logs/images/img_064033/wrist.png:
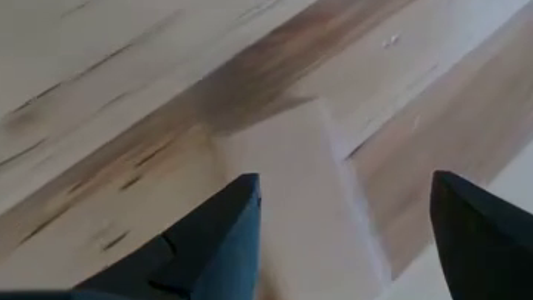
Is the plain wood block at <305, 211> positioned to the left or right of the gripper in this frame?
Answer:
left
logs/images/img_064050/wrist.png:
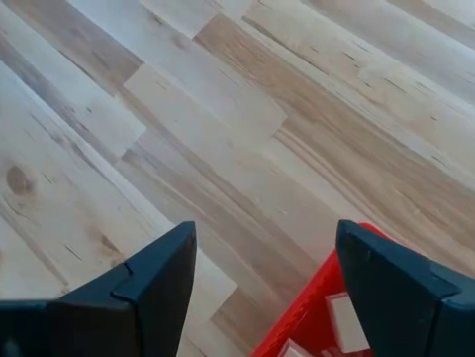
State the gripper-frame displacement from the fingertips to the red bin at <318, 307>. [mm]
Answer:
right by 38 mm, then down by 91 mm, then forward by 65 mm
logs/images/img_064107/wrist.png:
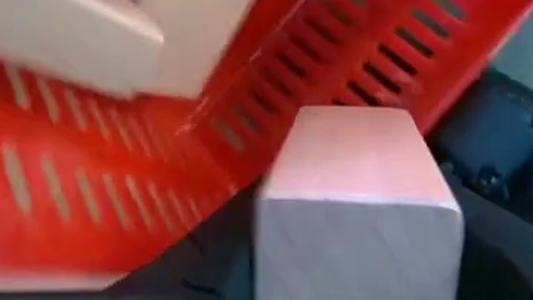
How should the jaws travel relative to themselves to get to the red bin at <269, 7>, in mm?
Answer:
left by 23 mm, then up by 32 mm, then forward by 59 mm
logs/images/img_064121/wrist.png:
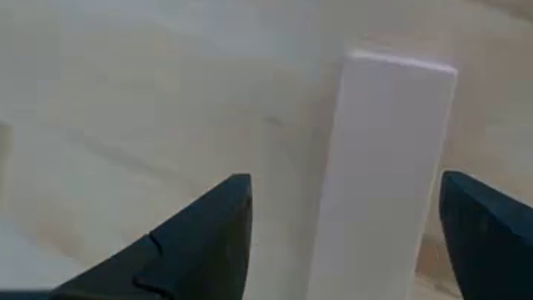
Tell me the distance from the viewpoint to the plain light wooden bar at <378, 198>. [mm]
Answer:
137 mm
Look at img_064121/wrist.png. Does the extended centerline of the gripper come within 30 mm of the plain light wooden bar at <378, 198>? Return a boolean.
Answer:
true
